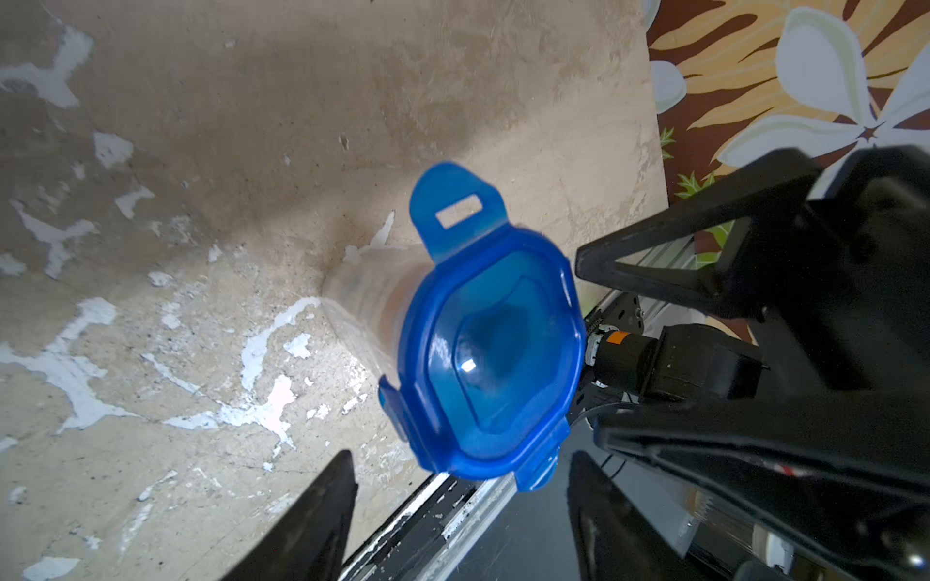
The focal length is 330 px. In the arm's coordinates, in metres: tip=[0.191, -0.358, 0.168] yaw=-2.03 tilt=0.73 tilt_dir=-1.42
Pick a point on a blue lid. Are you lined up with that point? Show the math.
Blue lid: pixel (492, 337)
Where the gripper would land if lowered vertically: (443, 454)
Offset right in the picture ≈ 0.021 m
Offset up in the picture ≈ 0.033 m
Picture right, in the arm's axes = (cos(yaw), sin(yaw)) = (cos(-2.03), sin(-2.03)) = (-0.443, -0.896)
Picture up, in the arm's axes = (-sin(yaw), cos(yaw)) = (0.896, -0.443)
Move = offset right × picture right + offset up × picture up = 0.021 × (-0.443, -0.896) + 0.033 × (0.896, -0.443) = (0.020, -0.033) m
New position = tip + move = (0.191, -0.358) + (0.020, -0.033) = (0.211, -0.391) m
Distance to move = √(0.020² + (-0.033)²) = 0.039 m
Lined up (within 0.02 m)? 0.039 ≥ 0.02, so no
